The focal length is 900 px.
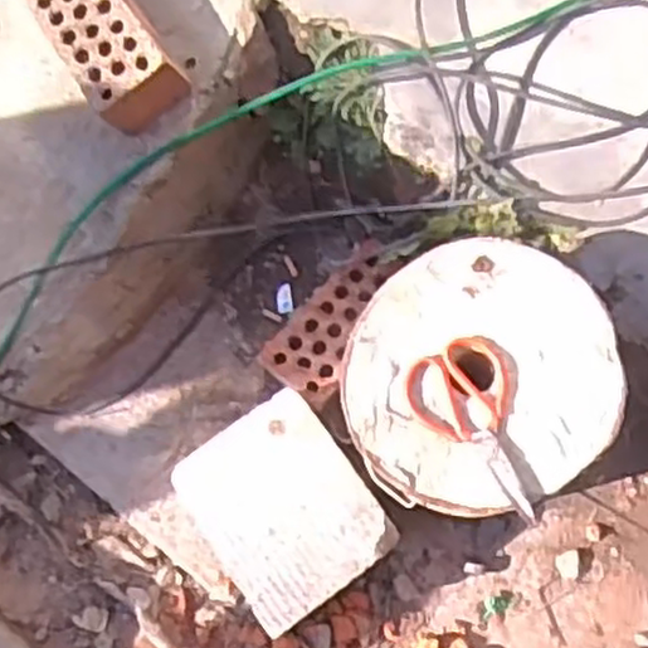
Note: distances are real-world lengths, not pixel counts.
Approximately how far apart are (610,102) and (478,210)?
0.198 meters

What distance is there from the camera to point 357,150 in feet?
4.035

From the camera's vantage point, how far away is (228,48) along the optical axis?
1.163 metres

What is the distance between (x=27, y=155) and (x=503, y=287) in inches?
26.05

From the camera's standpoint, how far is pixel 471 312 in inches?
38.00

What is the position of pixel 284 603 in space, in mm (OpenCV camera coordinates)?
(-48, 344, 1083)

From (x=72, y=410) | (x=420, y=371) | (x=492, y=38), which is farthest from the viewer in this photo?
(x=72, y=410)

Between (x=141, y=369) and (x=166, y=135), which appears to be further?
(x=141, y=369)

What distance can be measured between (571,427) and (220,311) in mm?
578

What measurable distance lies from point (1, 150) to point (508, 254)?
69.1 centimetres

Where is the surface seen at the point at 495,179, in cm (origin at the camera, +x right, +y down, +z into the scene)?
(20.8, -17.4, 111.2)

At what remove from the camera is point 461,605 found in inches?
47.78

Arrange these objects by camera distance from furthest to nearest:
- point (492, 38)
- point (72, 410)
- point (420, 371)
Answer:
point (72, 410) > point (492, 38) > point (420, 371)

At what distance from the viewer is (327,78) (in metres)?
1.189

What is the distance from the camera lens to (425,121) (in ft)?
3.689

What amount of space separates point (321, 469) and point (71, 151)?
52.9 centimetres

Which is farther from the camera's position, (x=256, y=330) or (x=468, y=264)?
(x=256, y=330)

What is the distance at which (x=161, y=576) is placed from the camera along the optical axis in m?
1.258

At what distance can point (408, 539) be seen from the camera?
1236 millimetres

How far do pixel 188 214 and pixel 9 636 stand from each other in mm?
653

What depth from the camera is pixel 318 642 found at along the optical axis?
3.914 ft

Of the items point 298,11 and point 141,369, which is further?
point 141,369

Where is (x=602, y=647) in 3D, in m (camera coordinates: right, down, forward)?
(0.379, 0.440, 1.195)
